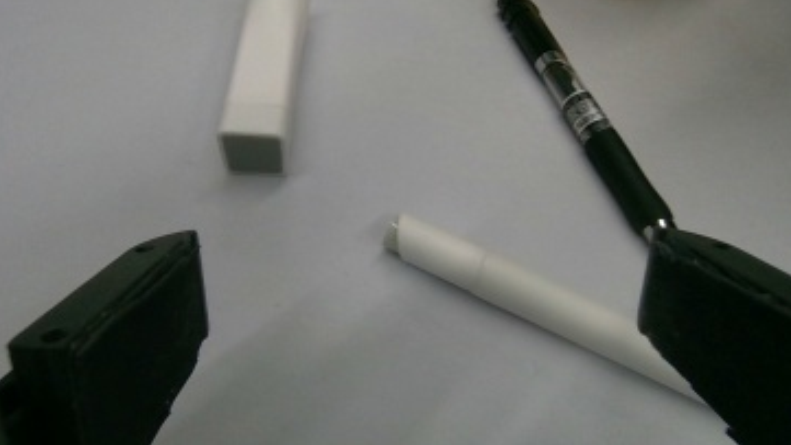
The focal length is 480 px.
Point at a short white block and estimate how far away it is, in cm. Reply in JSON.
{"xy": [264, 62], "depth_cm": 15.3}
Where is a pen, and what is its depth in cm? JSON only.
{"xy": [583, 108], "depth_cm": 17.5}
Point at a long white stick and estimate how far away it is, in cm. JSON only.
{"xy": [522, 290], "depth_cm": 13.1}
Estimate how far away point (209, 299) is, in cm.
12.9
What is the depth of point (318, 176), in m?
0.155
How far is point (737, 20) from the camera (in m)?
0.239
